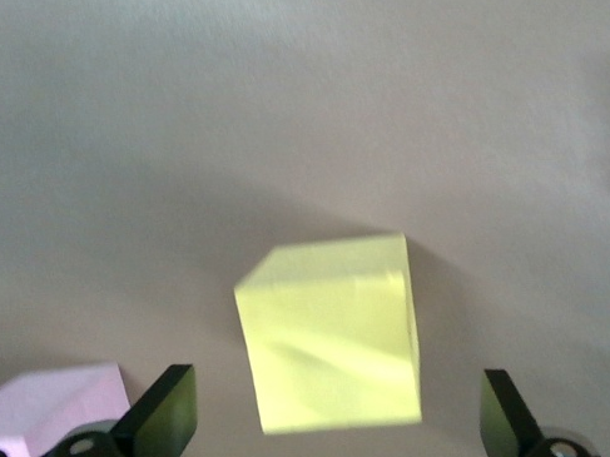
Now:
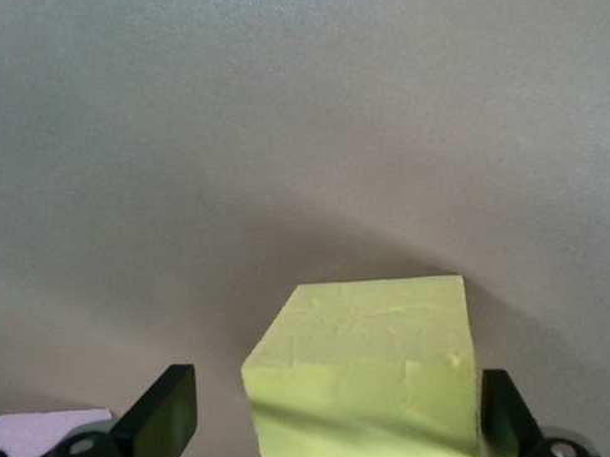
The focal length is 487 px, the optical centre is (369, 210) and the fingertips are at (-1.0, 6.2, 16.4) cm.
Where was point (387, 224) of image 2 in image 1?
[344, 197]
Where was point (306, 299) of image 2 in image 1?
[282, 254]
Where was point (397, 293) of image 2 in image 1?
[354, 247]
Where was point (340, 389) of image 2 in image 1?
[311, 309]
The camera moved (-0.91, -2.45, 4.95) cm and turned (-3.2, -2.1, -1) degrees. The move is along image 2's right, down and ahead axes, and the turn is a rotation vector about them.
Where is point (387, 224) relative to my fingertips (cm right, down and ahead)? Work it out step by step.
Match in image 1: (344, 197)
Lens distortion: small
Without the rotation = (344, 197) rotated by (3.2, 2.1, 1) degrees = (362, 169)
Parallax in y = 169 - 224 = -55 px
Pixels from centre = 169 - 210 = -41 px
Depth = (focal length · move down - pixels from centre · move ahead) / parallax = (487 · (-2.45) - (-41) · 4.95) / (-55) = (-1193.15 - (-202.95)) / (-55) = -990.2 / (-55) = 18.0 cm
Right of the camera = (x - centre x) · depth / focal length = (387 - 369) · 18.0 / 487 = 0.7 cm
Down from the camera = (y - centre y) · depth / focal length = (224 - 210) · 18.0 / 487 = 0.5 cm
Offset = (right, down, depth) - fingertips = (0.7, 0.5, 18.0) - (-1.0, 6.2, 16.4) = (1.7, -5.7, 1.6) cm
Between the fingers? no
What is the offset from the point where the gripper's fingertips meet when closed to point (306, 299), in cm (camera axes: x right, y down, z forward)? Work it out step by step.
Match in image 1: (282, 254)
Lens distortion: small
Without the rotation = (282, 254) rotated by (3.2, 2.1, 1) degrees = (300, 225)
Parallax in y = 225 - 299 = -74 px
Pixels from centre = 225 - 210 = 15 px
Depth = (focal length · move down - pixels from centre · move ahead) / parallax = (487 · (-2.45) - 15 · 4.95) / (-74) = (-1193.15 - 74.25) / (-74) = -1267.4 / (-74) = 17.1 cm
Right of the camera = (x - centre x) · depth / focal length = (306 - 369) · 17.1 / 487 = -2.2 cm
Down from the camera = (y - centre y) · depth / focal length = (299 - 210) · 17.1 / 487 = 3.1 cm
Offset = (right, down, depth) - fingertips = (-2.2, 3.1, 17.1) - (-1.0, 6.2, 16.4) = (-1.2, -3.1, 0.7) cm
Between the fingers? no
